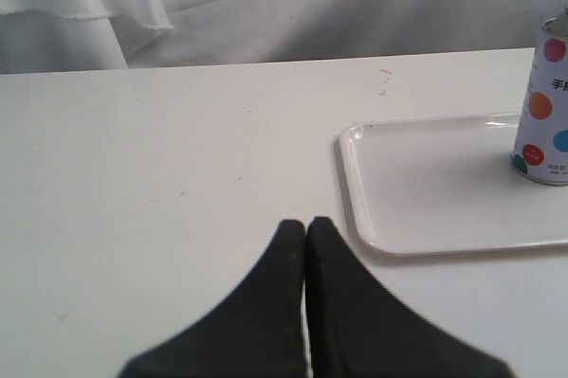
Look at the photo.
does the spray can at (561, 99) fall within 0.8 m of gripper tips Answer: yes
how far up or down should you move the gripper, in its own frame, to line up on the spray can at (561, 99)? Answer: down: 0.027 m
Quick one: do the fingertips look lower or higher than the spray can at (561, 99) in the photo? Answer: lower
